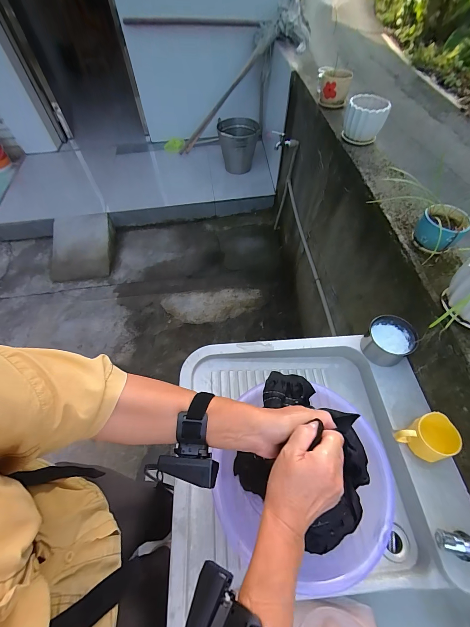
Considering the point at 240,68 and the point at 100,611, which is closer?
the point at 100,611

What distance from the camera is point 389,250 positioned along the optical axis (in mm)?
745

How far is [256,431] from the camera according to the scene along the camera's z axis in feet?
1.093

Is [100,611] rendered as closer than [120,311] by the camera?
Yes

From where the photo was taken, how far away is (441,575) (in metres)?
0.486

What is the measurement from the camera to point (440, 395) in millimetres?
590

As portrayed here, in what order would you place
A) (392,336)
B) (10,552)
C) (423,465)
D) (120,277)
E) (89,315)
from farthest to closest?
(120,277) > (89,315) > (392,336) > (423,465) > (10,552)

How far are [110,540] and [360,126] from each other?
1.286 m

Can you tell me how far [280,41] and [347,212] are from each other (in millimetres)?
1478

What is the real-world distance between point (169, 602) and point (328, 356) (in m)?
0.593

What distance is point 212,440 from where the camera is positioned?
1.099ft

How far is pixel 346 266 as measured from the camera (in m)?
1.044

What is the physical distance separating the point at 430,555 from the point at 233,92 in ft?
8.489

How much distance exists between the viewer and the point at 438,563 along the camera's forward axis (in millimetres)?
502

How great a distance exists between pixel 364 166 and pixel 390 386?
2.381 feet

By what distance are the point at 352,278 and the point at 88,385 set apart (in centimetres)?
94.1

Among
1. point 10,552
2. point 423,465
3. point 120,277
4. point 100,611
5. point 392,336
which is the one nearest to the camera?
point 10,552

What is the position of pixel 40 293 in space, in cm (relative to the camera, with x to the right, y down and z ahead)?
(-123.8, -12.8, 173.5)

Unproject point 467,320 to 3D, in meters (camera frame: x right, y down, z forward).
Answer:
(0.455, 0.013, 0.532)

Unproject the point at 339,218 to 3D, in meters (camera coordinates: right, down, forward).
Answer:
(0.421, -0.383, 1.101)

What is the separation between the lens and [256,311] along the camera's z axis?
1715 mm

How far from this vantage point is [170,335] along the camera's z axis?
1647 millimetres

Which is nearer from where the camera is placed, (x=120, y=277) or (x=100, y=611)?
(x=100, y=611)
